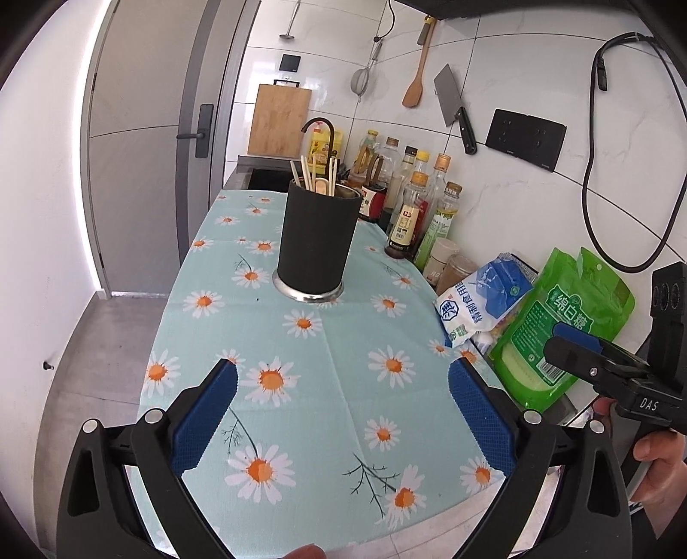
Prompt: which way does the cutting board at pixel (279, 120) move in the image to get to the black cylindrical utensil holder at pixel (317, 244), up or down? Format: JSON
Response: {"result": "down"}

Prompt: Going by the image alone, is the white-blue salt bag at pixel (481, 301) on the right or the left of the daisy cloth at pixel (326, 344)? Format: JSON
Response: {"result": "right"}

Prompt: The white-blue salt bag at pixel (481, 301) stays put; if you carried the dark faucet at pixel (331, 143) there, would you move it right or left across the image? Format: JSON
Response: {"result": "right"}

